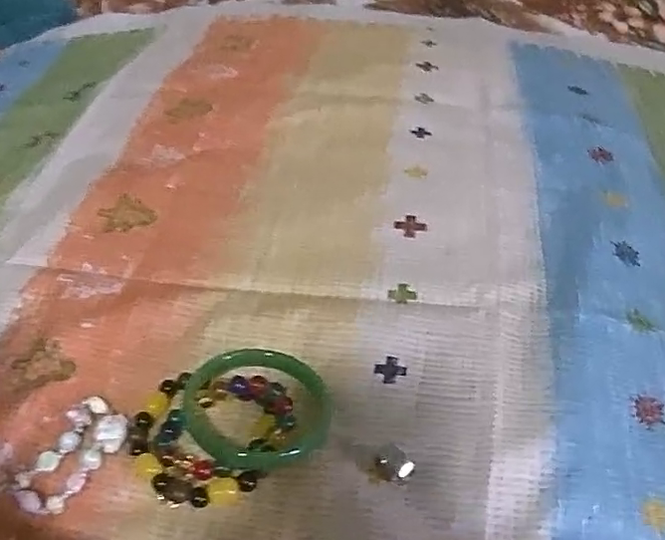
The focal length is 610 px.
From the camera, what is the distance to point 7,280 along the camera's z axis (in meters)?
0.369

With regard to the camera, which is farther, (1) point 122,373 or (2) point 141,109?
(2) point 141,109

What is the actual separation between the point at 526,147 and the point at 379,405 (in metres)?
0.261

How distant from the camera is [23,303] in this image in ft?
1.155

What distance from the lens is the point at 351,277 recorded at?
357mm

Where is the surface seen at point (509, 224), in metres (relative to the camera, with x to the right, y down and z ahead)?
(0.113, -0.033, 0.388)

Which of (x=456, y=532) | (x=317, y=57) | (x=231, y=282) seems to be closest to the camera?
(x=456, y=532)

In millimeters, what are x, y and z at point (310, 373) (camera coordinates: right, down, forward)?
(-11, 52, 307)

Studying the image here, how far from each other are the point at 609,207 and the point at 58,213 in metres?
0.391

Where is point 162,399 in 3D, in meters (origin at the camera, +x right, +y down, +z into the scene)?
(-0.087, 0.064, 0.300)

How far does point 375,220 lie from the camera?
15.49 inches

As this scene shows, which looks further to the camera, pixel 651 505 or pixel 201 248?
pixel 201 248

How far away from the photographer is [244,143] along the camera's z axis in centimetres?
46.4

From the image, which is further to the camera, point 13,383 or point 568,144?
point 568,144

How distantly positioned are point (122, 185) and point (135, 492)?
0.249 metres

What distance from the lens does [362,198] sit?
0.410 meters

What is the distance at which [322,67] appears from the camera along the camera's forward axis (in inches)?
21.74

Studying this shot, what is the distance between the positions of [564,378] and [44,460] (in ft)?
0.881

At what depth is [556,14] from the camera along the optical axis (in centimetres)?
67.2

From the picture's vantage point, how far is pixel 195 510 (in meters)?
0.254

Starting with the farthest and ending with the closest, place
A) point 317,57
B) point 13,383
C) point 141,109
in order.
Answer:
point 317,57
point 141,109
point 13,383

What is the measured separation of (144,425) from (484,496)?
16.8cm

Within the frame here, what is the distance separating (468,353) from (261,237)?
0.496 ft
